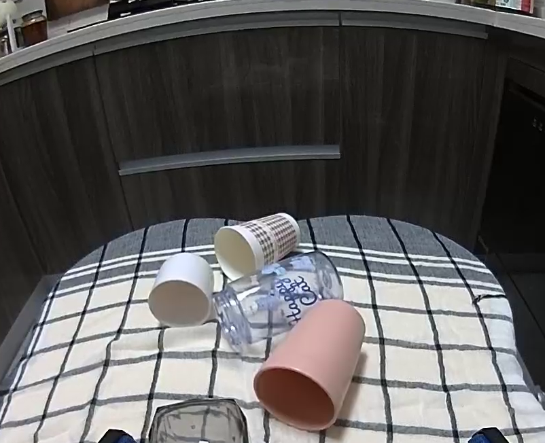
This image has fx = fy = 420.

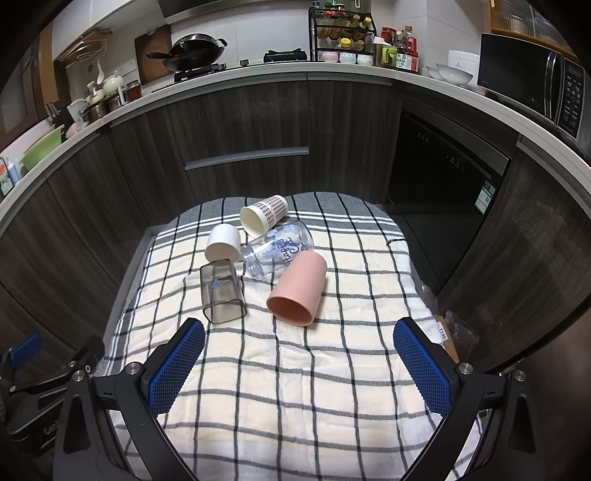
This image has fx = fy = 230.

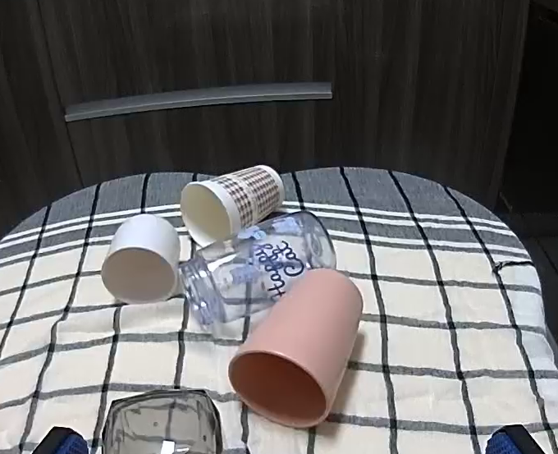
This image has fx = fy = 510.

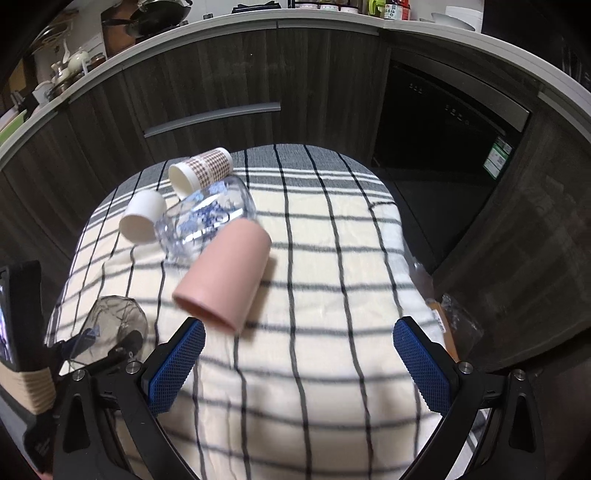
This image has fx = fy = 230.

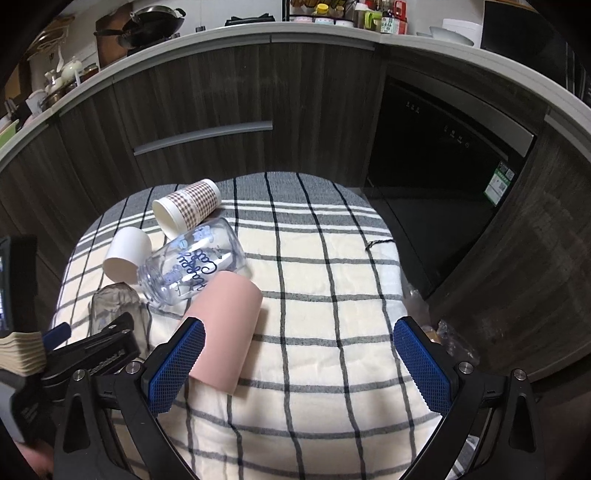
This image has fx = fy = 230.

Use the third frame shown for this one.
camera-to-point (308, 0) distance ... 0.925 m.
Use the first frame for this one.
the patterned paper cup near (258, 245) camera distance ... 0.473 m.
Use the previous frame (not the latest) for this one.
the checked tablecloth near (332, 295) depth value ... 0.243 m.
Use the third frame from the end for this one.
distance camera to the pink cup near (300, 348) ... 0.310 m.
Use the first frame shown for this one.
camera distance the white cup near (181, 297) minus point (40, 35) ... -0.859 m.
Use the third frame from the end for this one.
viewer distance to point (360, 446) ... 0.319 m.
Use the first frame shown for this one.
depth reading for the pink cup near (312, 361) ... 0.301 m.
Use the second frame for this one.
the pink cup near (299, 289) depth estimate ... 0.313 m.
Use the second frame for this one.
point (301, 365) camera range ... 0.300 m.
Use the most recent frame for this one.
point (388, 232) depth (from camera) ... 0.327 m.
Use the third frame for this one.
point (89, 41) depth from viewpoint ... 0.955 m.
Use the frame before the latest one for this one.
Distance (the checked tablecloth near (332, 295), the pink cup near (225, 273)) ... 0.118 m.
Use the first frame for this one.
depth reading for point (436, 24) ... 0.867 m.
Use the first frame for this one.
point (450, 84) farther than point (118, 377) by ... 0.555 m.
